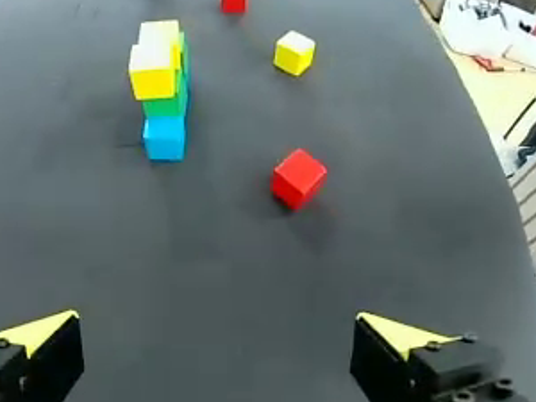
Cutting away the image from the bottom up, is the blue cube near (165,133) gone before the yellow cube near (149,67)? Yes
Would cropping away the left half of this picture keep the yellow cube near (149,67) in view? No
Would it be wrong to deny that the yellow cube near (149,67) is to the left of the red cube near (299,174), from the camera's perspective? Yes
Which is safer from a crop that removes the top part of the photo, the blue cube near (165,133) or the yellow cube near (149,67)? The blue cube
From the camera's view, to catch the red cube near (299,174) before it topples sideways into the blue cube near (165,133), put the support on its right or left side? Left
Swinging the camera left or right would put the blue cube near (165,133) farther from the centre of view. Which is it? Right
